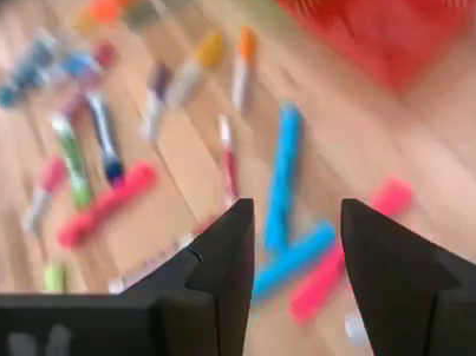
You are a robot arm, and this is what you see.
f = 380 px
Which is it in the photo: is the blue marker located at column 289, row 124 to the left or to the right of the pink marker located at column 137, row 183? Right
Down or up: in the picture, where is the blue marker located at column 289, row 124 compared with the pink marker located at column 137, row 183? Up
Looking at this image, if the gripper moves 200 mm forward, will the fingertips travel beyond the pink marker located at column 137, row 183? Return a boolean. False
